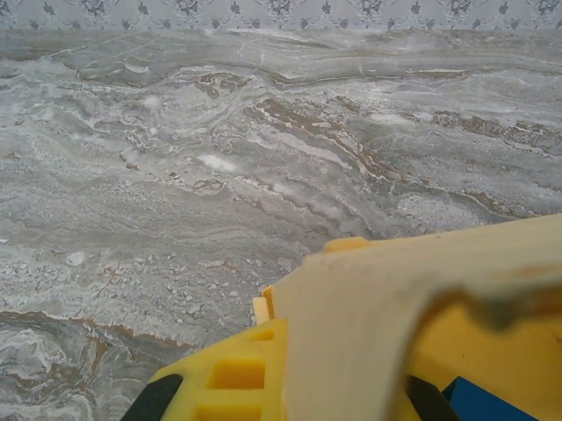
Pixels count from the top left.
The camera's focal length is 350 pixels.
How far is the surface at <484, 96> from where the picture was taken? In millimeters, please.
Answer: 331
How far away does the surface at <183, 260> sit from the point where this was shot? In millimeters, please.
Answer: 207
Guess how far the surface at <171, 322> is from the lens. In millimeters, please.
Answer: 181
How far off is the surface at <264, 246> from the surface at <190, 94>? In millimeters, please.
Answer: 191
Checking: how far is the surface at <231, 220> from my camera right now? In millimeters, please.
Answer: 227
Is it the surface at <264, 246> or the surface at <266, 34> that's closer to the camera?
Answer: surface at <264, 246>
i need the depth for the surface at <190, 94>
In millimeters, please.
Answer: 327
